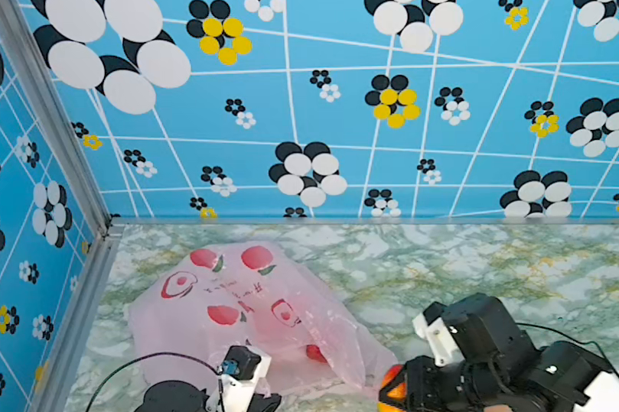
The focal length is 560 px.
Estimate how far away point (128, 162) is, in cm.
115.3
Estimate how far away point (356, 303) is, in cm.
109.9
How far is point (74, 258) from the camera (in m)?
1.180
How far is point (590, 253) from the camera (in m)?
1.169
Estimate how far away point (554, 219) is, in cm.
126.9
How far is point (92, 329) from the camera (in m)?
1.063
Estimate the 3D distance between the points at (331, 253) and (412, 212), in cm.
22.4
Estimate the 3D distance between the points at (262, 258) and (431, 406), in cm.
42.6
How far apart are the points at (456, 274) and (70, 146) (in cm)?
79.6
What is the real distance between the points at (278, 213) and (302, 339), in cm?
41.2
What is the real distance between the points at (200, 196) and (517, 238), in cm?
68.8
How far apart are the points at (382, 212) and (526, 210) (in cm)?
31.9
